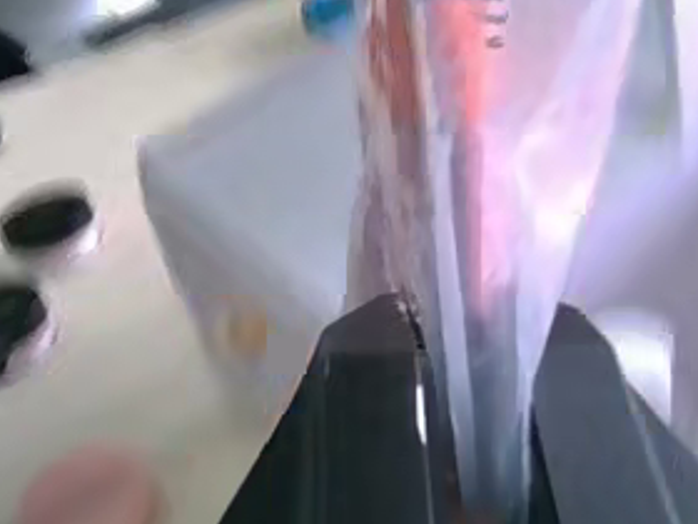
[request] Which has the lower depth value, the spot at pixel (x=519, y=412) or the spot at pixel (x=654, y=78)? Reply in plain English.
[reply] From the camera's viewpoint, the closer of the spot at pixel (x=519, y=412) and the spot at pixel (x=654, y=78) is the spot at pixel (x=519, y=412).
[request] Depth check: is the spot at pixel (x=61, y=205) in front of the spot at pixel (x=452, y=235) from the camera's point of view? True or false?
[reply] False.
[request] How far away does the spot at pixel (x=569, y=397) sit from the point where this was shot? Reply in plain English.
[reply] The image puts the spot at pixel (x=569, y=397) at a depth of 6.8 centimeters.
